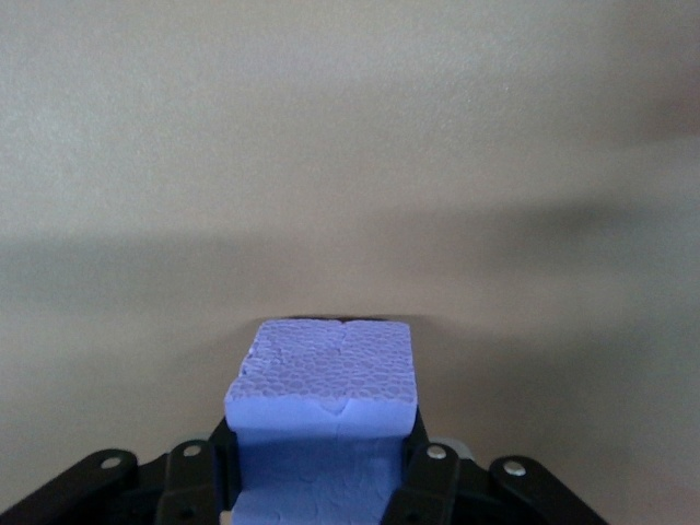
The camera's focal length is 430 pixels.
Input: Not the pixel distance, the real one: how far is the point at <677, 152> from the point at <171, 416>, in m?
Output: ~0.246 meters
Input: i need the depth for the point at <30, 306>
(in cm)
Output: ~17.5 centimeters
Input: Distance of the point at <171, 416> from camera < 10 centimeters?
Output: No
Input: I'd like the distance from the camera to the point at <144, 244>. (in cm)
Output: ~17.2 centimeters
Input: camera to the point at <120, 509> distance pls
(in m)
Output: ~0.102 meters
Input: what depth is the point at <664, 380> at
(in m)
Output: ~0.198 meters
